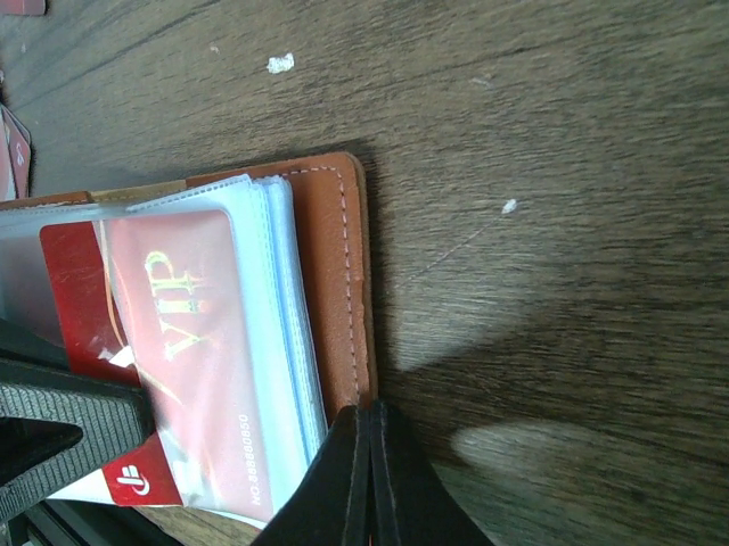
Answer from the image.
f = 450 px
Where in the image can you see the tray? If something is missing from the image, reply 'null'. null
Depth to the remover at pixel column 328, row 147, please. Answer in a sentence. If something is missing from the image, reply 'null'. null
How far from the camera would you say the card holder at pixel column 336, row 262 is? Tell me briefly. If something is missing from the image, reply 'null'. 9.1 centimeters.
